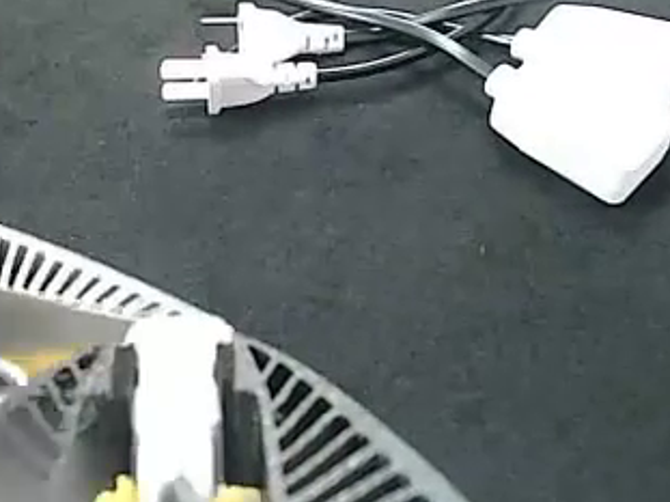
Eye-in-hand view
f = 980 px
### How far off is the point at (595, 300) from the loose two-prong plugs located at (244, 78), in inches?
4.9 inches

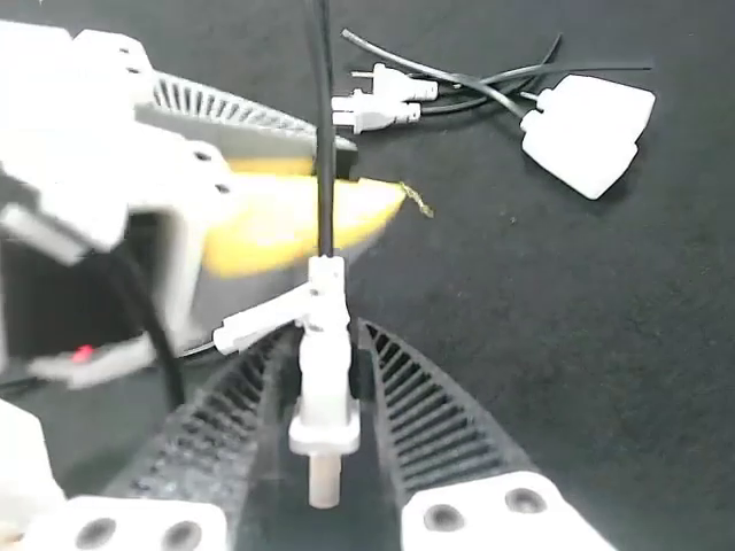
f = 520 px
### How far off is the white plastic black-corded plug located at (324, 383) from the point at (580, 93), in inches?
9.4 inches

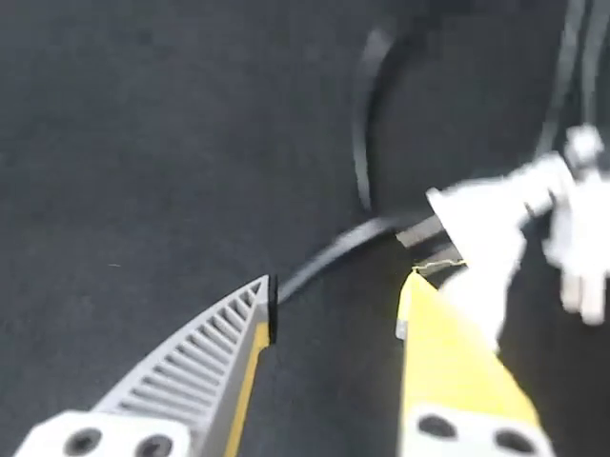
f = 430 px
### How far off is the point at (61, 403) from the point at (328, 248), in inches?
4.7 inches

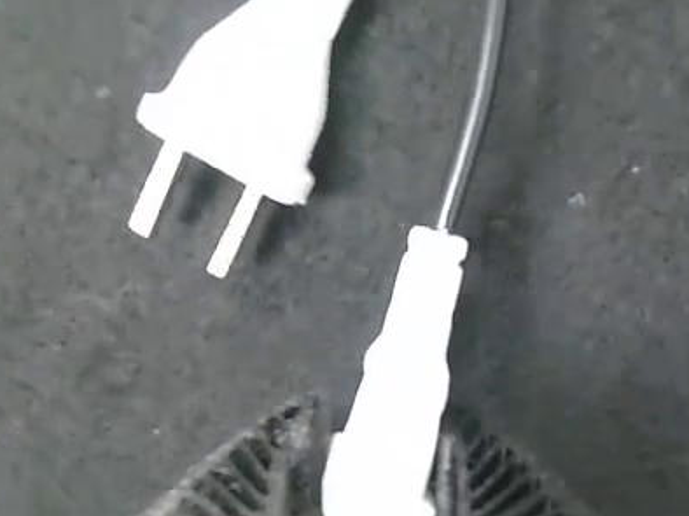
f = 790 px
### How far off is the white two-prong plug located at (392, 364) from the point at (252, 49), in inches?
1.9 inches

